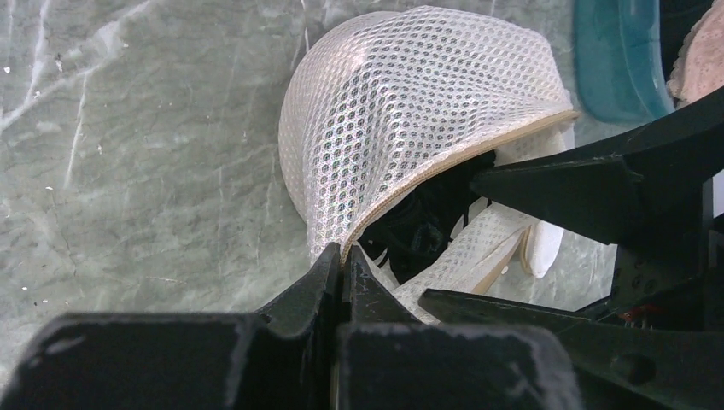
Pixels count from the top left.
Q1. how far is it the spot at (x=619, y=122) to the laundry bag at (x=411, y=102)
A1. Approximately 0.350 meters

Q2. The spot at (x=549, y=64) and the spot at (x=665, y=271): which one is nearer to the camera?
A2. The spot at (x=665, y=271)

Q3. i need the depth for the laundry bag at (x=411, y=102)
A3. Approximately 0.151 meters

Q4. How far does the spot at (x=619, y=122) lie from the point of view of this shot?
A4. Approximately 0.387 meters

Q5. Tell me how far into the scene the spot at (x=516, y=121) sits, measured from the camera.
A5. Approximately 0.157 meters

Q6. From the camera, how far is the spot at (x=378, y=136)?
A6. Approximately 0.149 meters

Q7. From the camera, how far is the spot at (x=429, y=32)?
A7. Approximately 0.168 meters

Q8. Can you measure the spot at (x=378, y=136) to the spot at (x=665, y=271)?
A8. Approximately 0.123 meters

